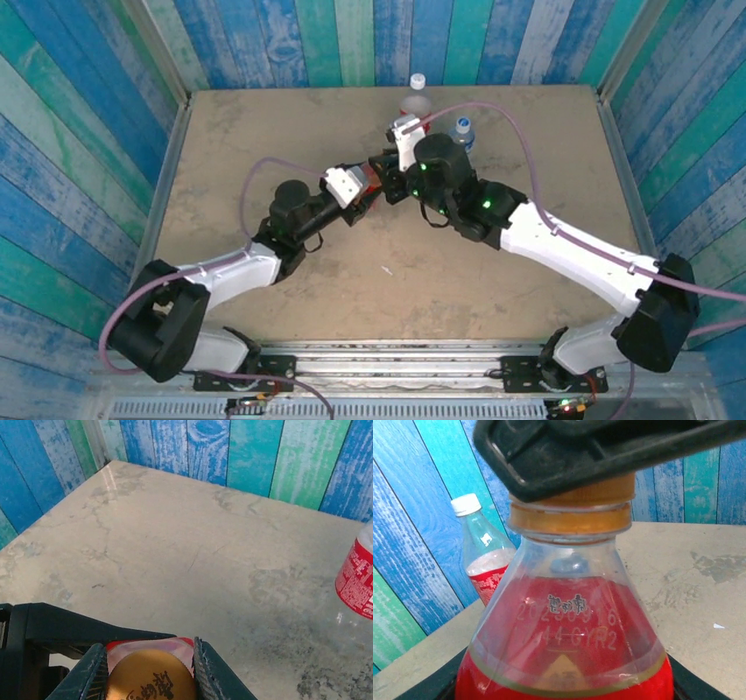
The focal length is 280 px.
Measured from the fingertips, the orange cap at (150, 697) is 0.9 inches away.
